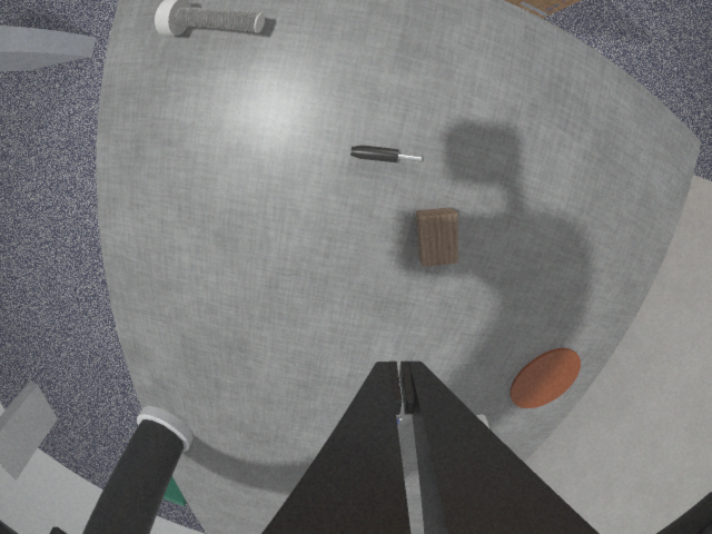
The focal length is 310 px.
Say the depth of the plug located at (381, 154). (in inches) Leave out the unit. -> 8.1
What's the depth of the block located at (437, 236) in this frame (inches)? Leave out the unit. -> 8.8
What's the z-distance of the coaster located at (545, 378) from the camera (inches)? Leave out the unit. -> 12.0
